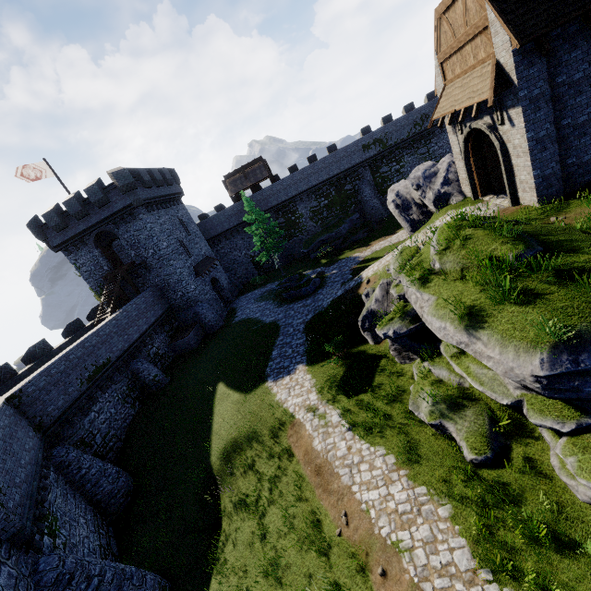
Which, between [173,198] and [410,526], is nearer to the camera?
[410,526]

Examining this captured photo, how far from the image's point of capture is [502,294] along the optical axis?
780cm

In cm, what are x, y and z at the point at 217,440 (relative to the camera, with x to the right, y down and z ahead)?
(-434, 804, 1644)

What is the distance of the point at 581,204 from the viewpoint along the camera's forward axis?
35.8 ft

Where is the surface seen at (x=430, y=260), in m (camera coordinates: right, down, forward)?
(5.00, -1.28, 10.92)

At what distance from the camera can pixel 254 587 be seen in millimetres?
10273

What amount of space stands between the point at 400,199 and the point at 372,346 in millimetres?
11413

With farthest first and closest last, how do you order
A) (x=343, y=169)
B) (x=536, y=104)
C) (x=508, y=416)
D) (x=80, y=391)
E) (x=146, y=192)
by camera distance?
(x=343, y=169) > (x=146, y=192) > (x=80, y=391) > (x=536, y=104) > (x=508, y=416)

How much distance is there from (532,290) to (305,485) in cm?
1043

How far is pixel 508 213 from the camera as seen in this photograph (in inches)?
515

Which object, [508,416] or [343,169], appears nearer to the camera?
[508,416]

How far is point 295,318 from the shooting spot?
23531mm

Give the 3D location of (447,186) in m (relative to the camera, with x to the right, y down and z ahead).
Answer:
(9.45, -6.75, 18.38)

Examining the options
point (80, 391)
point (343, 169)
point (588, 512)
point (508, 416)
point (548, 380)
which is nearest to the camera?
point (548, 380)

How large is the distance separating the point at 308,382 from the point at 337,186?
1206 inches

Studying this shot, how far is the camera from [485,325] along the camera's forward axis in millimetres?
7605

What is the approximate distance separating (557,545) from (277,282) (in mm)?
30664

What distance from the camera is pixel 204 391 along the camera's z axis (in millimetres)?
20938

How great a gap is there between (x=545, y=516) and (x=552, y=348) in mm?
4264

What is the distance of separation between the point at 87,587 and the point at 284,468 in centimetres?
747

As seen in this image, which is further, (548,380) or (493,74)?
(493,74)

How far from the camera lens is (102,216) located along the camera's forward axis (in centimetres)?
2733

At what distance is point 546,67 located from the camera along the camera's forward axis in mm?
10500
